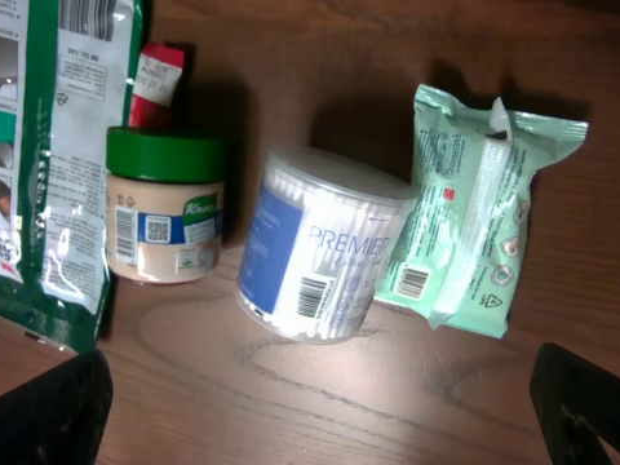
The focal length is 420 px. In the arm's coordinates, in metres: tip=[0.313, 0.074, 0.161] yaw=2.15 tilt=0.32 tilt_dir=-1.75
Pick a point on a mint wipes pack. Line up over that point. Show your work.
Mint wipes pack: at (452, 275)
Going straight down, the gripper lands at: (367, 259)
Error right in the picture ≈ 0.042 m
Error up in the picture ≈ -0.018 m
Picture right, in the arm's axes = (cos(yaw), sin(yaw)) = (cos(2.15), sin(2.15)) = (-0.547, 0.837)
Picture up, in the arm's axes = (-sin(yaw), cos(yaw)) = (-0.837, -0.547)
Move = error right × picture right + error up × picture up = 0.042 × (-0.547, 0.837) + (-0.018) × (-0.837, -0.547) = (-0.008, 0.045) m
New position = tip + move = (0.313, 0.074) + (-0.008, 0.045) = (0.305, 0.119) m
Length of the move = √((-0.008)² + 0.045²) = 0.046 m
Lined up before moving (within 0.02 m)? 0.046 ≥ 0.02, so no
